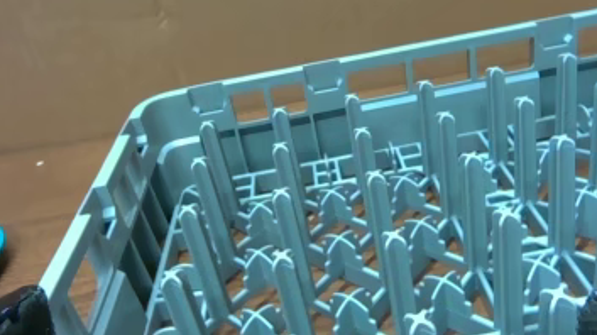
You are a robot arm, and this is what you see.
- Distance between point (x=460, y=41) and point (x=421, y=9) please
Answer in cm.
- 17.8cm.
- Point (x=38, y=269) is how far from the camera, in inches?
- 17.7in.
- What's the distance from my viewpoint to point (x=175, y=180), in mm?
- 448mm.
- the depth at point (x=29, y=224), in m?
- 0.516m.
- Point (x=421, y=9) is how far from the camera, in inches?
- 22.8in.
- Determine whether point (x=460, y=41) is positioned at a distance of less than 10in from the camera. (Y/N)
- N.
